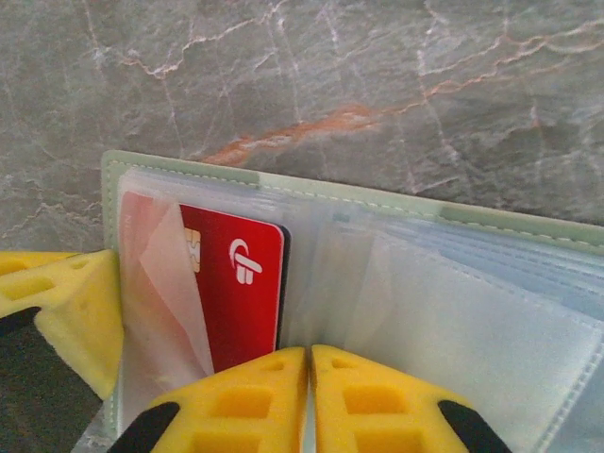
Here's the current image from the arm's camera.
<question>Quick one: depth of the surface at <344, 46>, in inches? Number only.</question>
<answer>3.2</answer>
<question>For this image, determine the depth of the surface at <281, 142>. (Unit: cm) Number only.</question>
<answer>9.2</answer>
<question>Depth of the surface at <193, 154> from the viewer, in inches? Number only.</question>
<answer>4.1</answer>
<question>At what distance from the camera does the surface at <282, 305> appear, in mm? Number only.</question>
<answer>92</answer>
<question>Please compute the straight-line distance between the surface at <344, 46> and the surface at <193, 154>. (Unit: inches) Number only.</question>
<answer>2.0</answer>
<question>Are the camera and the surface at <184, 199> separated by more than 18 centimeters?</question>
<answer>No</answer>
